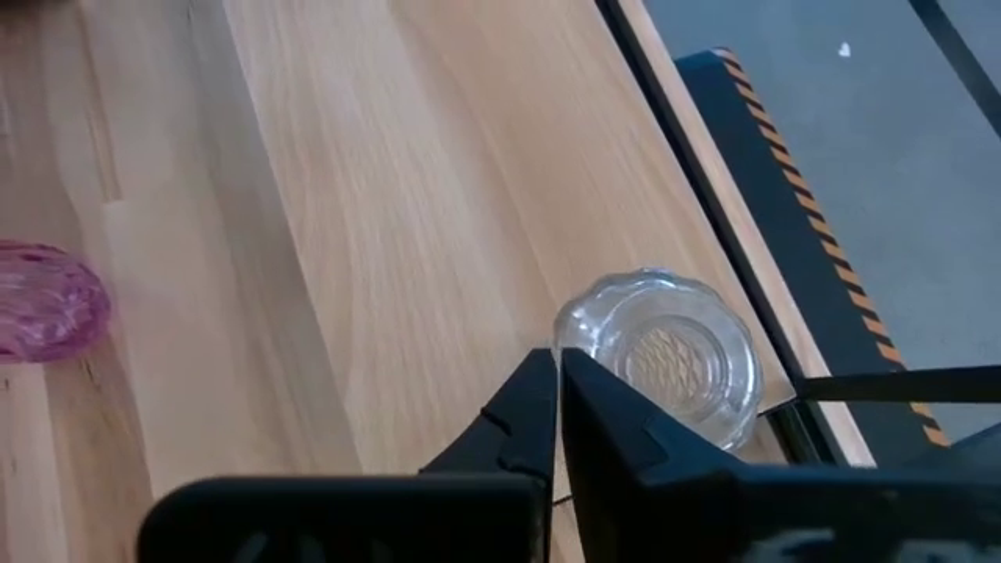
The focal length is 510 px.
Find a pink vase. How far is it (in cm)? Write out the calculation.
Position in the image: (53, 296)
Opposite edges: (54, 247), (54, 358)
Size in pixels = 358 − 247 = 111 px
Real size ≈ 5.5 cm
Depth = focal length × real size / size in pixels = 510 × 5.5 / 111 = 25.3 cm
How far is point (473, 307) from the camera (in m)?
0.240
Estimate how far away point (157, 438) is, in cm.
26.5
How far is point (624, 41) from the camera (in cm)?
30.2
